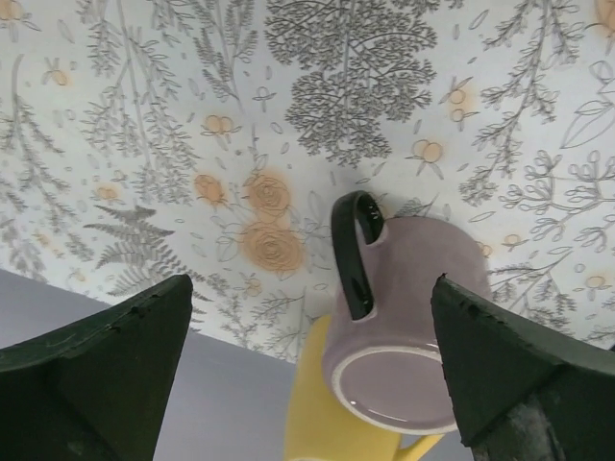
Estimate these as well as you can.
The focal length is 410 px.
The direct distance between the surface at [507, 38] and the surface at [352, 55] works out to 7 centimetres.
The depth at the surface at [264, 394] is 39 centimetres.
The surface at [295, 430] appears at a camera distance of 25 centimetres.
The actual distance between the surface at [295, 430] and the surface at [58, 167] is close to 24 centimetres.
From where the picture was taken, the surface at [352, 55] is about 20 centimetres away.
In the real scene, the surface at [542, 142] and the surface at [186, 228] are separated by 22 centimetres, point to point.
